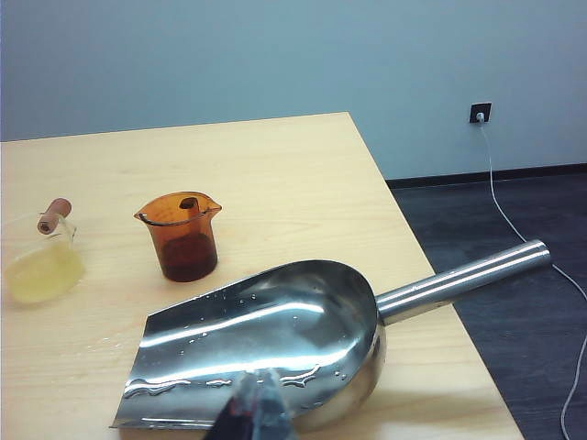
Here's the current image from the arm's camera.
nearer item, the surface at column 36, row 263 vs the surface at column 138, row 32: the surface at column 36, row 263
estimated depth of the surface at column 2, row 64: 1.6 m
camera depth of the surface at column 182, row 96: 1.8 m
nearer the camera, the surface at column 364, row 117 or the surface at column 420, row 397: the surface at column 420, row 397
